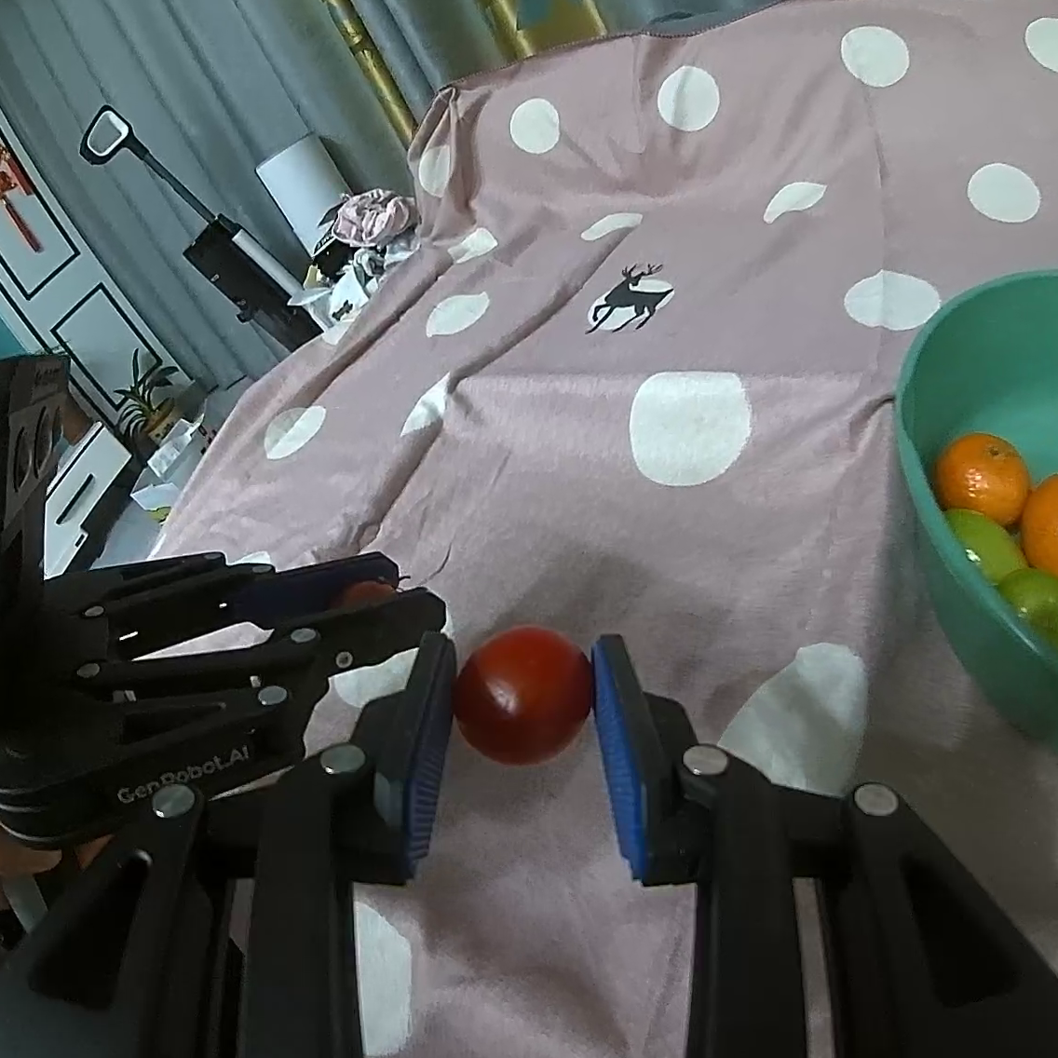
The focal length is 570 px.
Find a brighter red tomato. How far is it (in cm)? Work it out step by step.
Position in the image: (522, 696)
Edges: (471, 656), (576, 734)
Span in pixels = √((576 - 471)² + (734 - 656)²) = 131 px
Real span ≈ 2.7 cm
Distance from the camera = focal length × real span / span in pixels = 570 × 2.7 / 131 = 11.7 cm
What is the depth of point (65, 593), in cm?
14.0
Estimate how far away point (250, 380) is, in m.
2.000
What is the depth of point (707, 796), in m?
0.071
